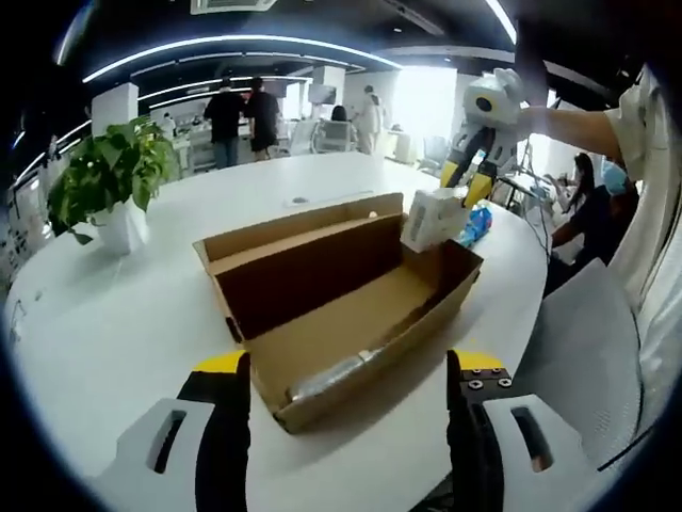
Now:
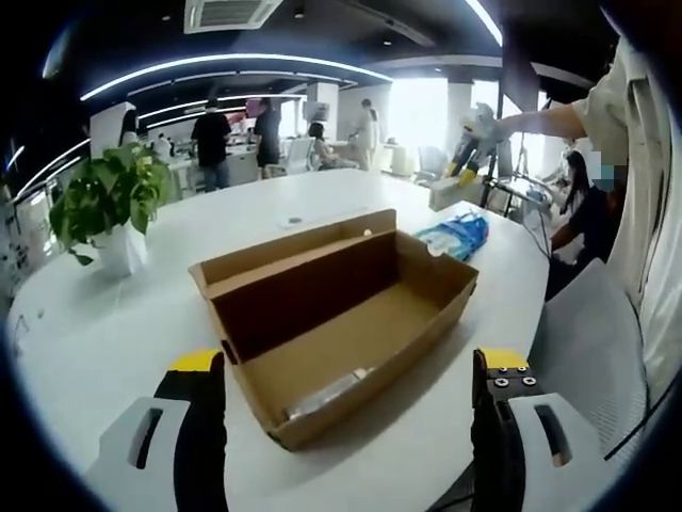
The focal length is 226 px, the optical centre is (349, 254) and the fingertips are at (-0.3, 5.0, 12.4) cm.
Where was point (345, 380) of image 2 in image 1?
[349, 362]
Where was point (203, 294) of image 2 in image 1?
[206, 271]
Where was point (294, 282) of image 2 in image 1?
[298, 261]
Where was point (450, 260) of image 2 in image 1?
[455, 246]
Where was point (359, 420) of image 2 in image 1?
[362, 403]
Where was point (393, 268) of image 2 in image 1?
[398, 251]
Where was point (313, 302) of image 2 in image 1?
[318, 281]
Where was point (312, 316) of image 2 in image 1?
[316, 295]
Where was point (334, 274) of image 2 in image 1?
[339, 254]
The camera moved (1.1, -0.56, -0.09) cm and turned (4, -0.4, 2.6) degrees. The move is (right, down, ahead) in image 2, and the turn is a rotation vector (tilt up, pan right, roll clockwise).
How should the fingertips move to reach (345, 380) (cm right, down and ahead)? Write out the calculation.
Same point in image 1: (349, 362)
Lens distortion: too large to triangulate
Depth by eye ≈ 19.6 cm
Right of the camera ≈ -0.4 cm
Down from the camera ≈ 12.4 cm
From the fingertips = (right, down, depth) - fingertips = (-0.4, 12.4, 19.6) - (-0.3, 5.0, 12.4) = (-0.1, 7.4, 7.2) cm
Between the fingers? no
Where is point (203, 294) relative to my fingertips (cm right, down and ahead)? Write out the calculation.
Same point in image 1: (206, 271)
Lens distortion: too large to triangulate
Depth by eye ≈ 19.8 cm
Right of the camera ≈ -15.4 cm
Down from the camera ≈ 4.3 cm
From the fingertips = (right, down, depth) - fingertips = (-15.4, 4.3, 19.8) - (-0.3, 5.0, 12.4) = (-15.1, -0.7, 7.4) cm
Between the fingers? no
